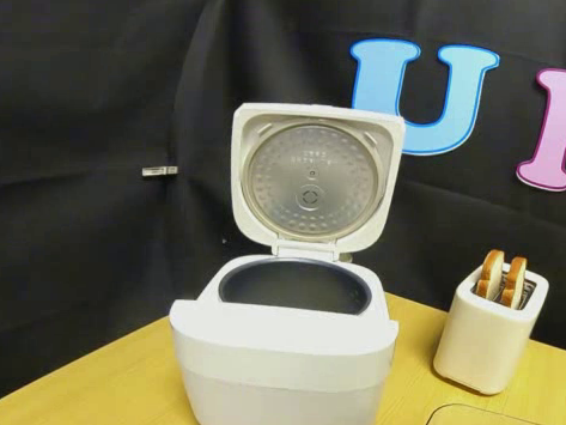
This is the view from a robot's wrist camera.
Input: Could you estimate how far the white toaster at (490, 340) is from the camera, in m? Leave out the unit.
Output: 0.434
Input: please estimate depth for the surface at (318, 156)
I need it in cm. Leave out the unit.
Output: 54.2
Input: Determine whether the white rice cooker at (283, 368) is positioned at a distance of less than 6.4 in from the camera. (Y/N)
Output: N
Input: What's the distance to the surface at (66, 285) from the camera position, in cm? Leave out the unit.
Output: 89.5
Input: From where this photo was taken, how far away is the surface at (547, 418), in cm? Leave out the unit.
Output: 37.7
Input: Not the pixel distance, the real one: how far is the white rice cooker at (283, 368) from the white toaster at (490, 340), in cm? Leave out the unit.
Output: 31.2
